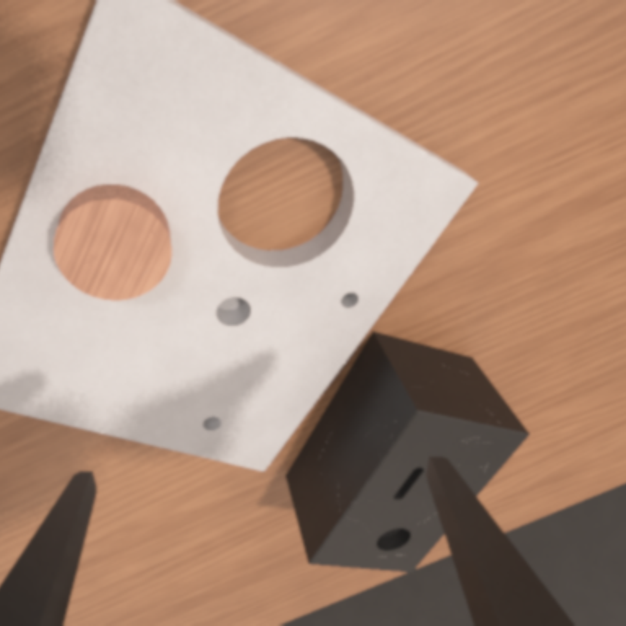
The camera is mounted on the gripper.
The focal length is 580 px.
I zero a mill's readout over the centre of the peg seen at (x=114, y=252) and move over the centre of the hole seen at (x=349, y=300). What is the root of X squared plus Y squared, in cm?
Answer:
7.3 centimeters.
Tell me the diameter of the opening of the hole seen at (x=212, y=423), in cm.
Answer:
0.6 centimeters.
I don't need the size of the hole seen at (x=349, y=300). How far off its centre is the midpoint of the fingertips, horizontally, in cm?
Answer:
3.9 centimeters.
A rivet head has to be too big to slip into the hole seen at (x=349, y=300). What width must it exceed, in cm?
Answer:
0.6 centimeters.
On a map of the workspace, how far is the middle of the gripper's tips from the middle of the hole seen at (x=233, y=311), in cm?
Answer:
0.5 centimeters.
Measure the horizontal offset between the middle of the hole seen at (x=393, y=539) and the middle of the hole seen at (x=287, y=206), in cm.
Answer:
12.2 centimeters.
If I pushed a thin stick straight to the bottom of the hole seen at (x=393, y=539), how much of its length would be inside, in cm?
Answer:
0.6 centimeters.
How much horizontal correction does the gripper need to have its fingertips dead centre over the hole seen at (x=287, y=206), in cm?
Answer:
3.4 centimeters.
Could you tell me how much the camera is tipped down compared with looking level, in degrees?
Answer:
52°.
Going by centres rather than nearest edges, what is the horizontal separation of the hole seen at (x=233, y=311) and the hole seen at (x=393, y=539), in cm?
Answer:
9.8 centimeters.
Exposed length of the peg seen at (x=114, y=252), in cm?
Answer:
1.0 centimeters.
